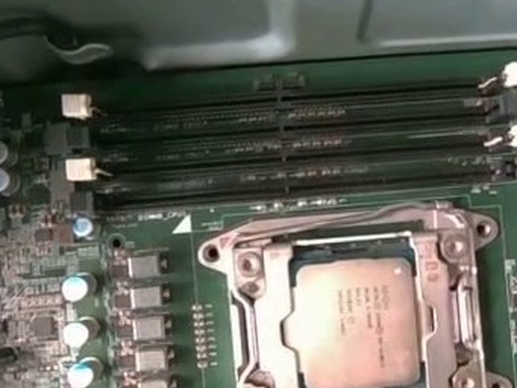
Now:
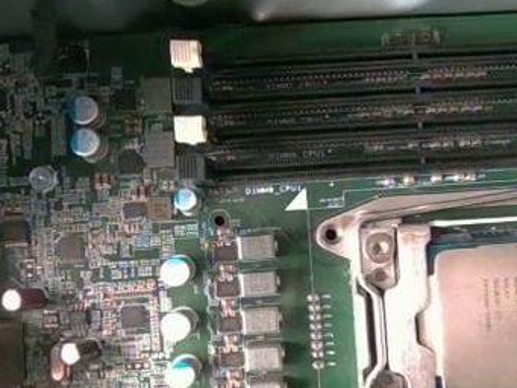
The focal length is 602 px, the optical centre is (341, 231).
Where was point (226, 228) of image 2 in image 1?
[122, 249]
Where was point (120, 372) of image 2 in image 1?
[33, 373]
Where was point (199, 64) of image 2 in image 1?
[88, 114]
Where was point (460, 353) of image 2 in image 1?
[319, 353]
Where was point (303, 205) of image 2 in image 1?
[188, 228]
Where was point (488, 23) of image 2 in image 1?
[346, 68]
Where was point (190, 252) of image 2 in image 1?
[92, 270]
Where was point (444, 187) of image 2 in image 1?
[309, 210]
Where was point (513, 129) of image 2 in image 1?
[367, 160]
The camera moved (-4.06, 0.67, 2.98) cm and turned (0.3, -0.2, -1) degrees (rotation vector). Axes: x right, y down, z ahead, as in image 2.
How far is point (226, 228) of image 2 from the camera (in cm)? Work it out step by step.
Same point in image 1: (122, 249)
Lens distortion: small
Without the rotation = (122, 249) rotated by (-0.3, 0.2, 1) degrees = (124, 248)
Shift in x = 124 − 226 = -102 px
Pixels from centre = 124 − 341 = -217 px
Depth = (focal length × move right − pixels from centre × move ahead) ÷ shift = (602 × (-4.06) − (-217) × 2.98) ÷ (-102) = (-2444.12 − (-646.66)) ÷ (-102) = -1797.46 ÷ (-102) = 17.6 cm
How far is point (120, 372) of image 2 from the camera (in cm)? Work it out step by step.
Same point in image 1: (33, 373)
Lens distortion: small
Without the rotation = (33, 373) rotated by (-0.3, 0.2, 1) degrees = (33, 371)
Shift in x = 33 − 120 = -87 px
Pixels from centre = 33 − 341 = -308 px
Depth = (focal length × move right − pixels from centre × move ahead) ÷ shift = (602 × (-4.06) − (-308) × 2.98) ÷ (-87) = (-2444.12 − (-917.84)) ÷ (-87) = -1526.28 ÷ (-87) = 17.5 cm
